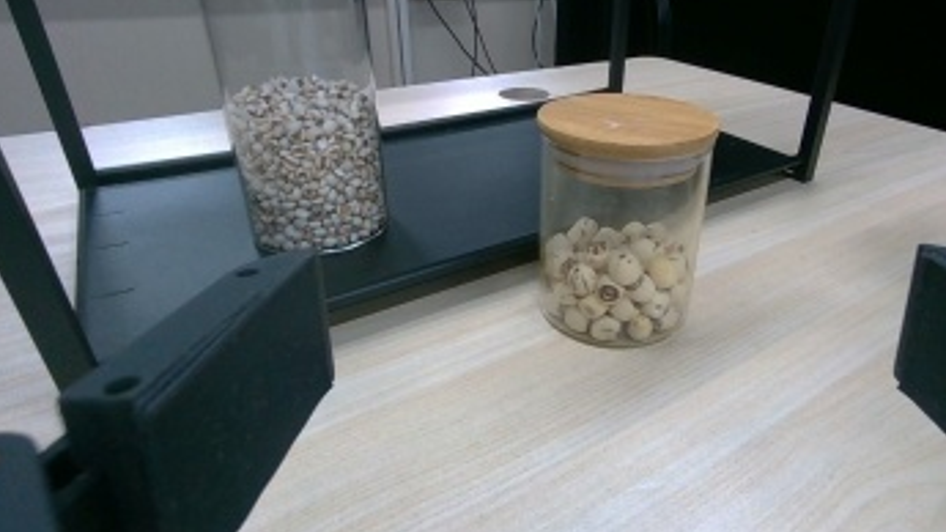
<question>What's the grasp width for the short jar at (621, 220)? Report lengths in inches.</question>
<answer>Close to 2.5 inches.</answer>
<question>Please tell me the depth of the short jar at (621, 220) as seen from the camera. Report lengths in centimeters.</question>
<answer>I'd estimate 21.4 centimeters.</answer>
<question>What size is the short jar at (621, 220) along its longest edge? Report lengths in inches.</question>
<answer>That's around 4.0 inches.</answer>
